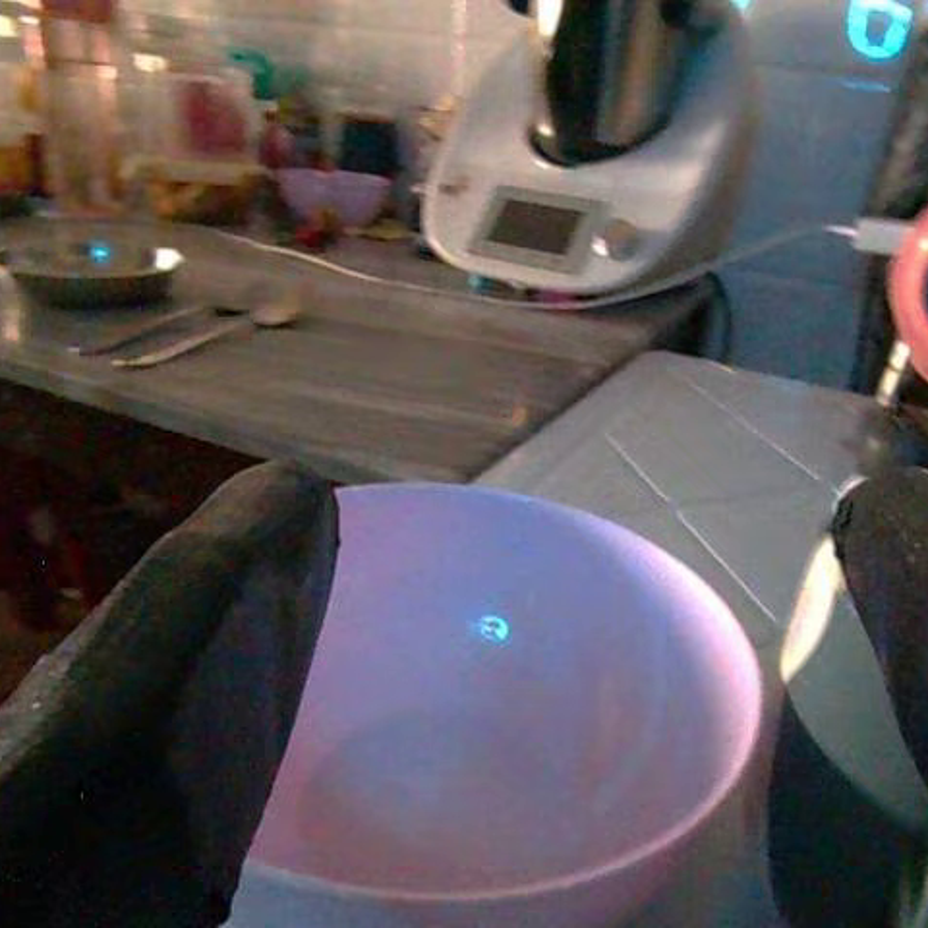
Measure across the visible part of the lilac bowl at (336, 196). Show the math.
Actual size ~ 13.6 cm
Edges: (281, 189), (384, 203)
Apparent size = sqrt((384 - 281)**2 + (203 - 189)**2) = 104 px
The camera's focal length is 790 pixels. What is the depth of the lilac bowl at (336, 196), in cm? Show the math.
Depth = focal length * actual size / apparent size = 790 * 13.6 / 104 = 103.3 cm
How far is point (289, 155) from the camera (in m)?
1.094
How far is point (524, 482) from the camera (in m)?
0.430
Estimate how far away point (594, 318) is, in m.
0.793
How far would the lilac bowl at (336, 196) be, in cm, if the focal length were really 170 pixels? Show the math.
Depth = focal length * actual size / apparent size = 170 * 13.6 / 104 = 22.2 cm
